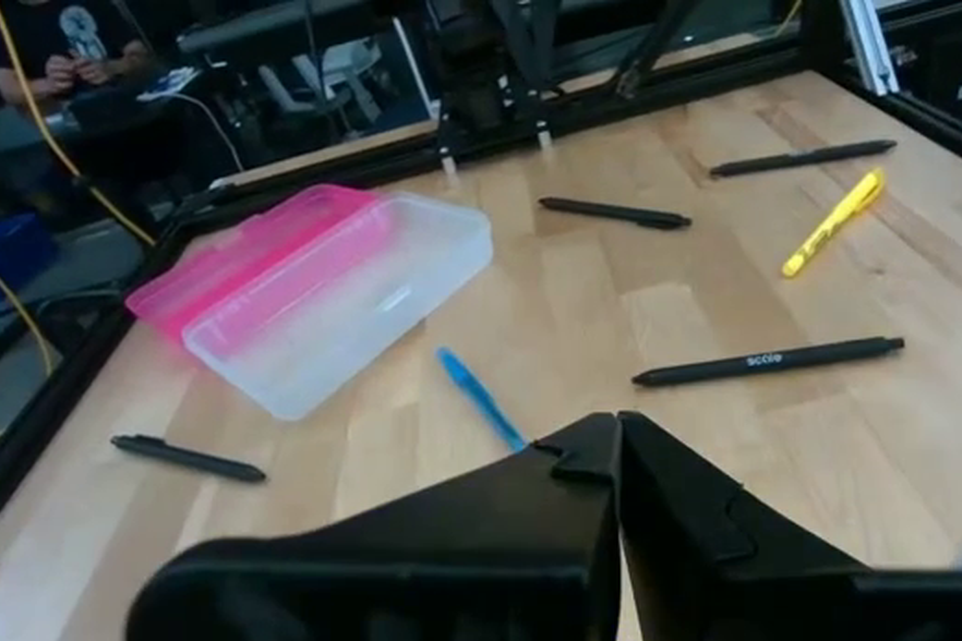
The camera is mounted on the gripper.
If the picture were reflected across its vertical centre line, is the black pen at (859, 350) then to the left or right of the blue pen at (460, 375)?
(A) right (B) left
B
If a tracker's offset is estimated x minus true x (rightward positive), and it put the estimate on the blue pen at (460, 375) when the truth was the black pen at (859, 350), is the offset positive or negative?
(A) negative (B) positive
A
